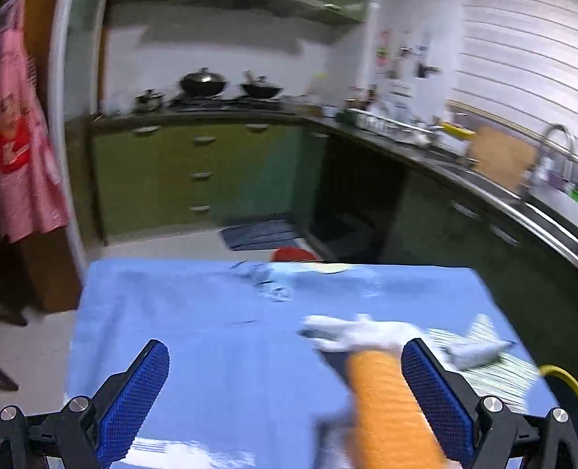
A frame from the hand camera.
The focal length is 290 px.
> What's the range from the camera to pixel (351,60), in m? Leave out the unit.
1.89
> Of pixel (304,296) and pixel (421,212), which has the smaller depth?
pixel (304,296)
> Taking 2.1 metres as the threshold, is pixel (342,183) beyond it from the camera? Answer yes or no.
No
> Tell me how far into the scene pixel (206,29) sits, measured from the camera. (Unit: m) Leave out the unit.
1.58
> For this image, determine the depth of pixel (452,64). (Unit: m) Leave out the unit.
1.29
